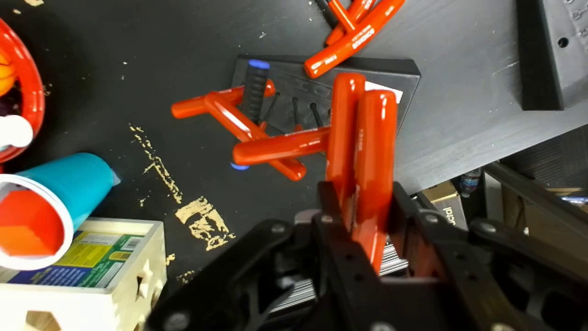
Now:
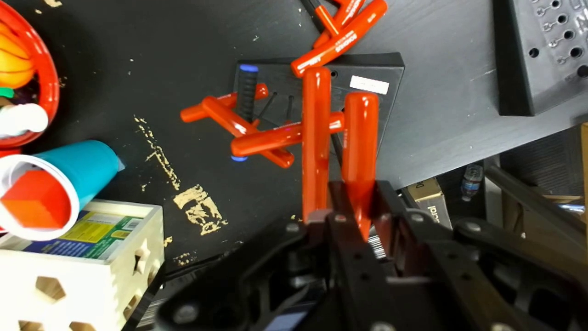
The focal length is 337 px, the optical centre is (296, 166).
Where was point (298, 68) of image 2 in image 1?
[312, 67]
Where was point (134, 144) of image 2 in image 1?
[130, 155]
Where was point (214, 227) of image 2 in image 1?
[220, 241]
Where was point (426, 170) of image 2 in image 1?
[447, 171]
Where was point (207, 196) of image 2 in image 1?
[213, 209]
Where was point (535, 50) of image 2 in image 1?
[564, 40]
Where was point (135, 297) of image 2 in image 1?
[138, 324]
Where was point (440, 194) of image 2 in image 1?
[455, 194]
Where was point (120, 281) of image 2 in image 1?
[122, 309]
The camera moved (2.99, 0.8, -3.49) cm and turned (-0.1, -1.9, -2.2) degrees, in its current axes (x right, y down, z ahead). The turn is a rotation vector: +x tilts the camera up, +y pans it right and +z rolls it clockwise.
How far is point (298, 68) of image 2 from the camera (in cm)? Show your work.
Match in image 1: (312, 67)
Lens distortion: small
With the camera's turn undone = (312, 67) rotated by (0.1, 1.9, 2.2) degrees = (327, 67)
Parallax in x = 327 - 298 = 29 px
Pixels from centre = 327 - 296 = 31 px
Depth = (focal length * move right - pixels from centre * move ahead) / parallax = (337 * 2.99 - 31 * (-3.49)) / 29 = (1007.63 - (-108.19)) / 29 = 1115.82 / 29 = 38.5 cm
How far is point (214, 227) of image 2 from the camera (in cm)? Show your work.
Match in image 1: (220, 241)
Lens distortion: small
With the camera's turn undone = (220, 241) rotated by (0.1, 1.9, 2.2) degrees = (229, 237)
Parallax in x = 229 - 214 = 15 px
Pixels from centre = 229 - 296 = -67 px
Depth = (focal length * move right - pixels from centre * move ahead) / parallax = (337 * 2.99 - (-67) * (-3.49)) / 15 = (1007.63 - 233.83) / 15 = 773.8 / 15 = 51.6 cm
